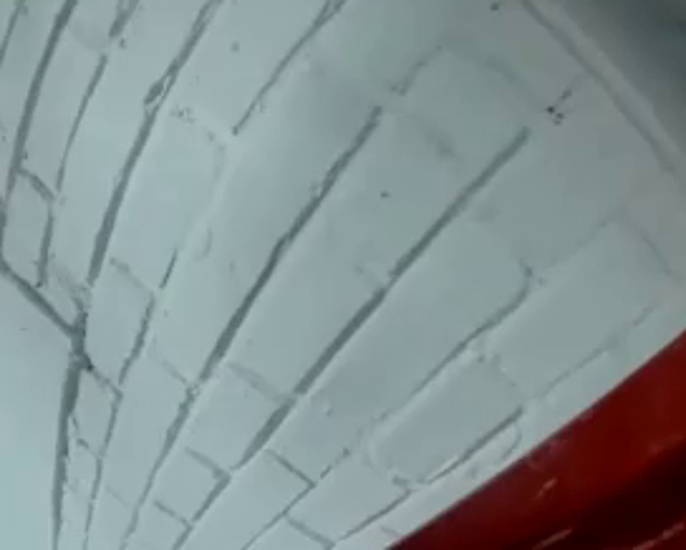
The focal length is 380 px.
please estimate depth for the spot at [525, 66]
(in cm)
Answer:
Somewhere near 18.6 cm.
Estimate how far the spot at [263, 541] lies from the spot at [525, 66] in the physical scene. (in cm)
Answer:
45.4 cm
Judging from the image, how far is the spot at [455, 268] from the spot at [215, 243], in cm?
Answer:
Approximately 15.6 cm.
In this picture, how far from the camera is the spot at [455, 268], in cm?
Answer:
Maybe 22.2 cm.
Depth order question: does the spot at [220, 495] come after the spot at [331, 215] going away from the camera? True or false?
Answer:
True
As seen in the photo, which lies farther from the camera: the spot at [263, 541] or the spot at [215, 243]?
Answer:
The more distant is the spot at [263, 541].
Judge whether the spot at [591, 399] lies more than 16 cm away from the camera. True or false?
Answer:
True
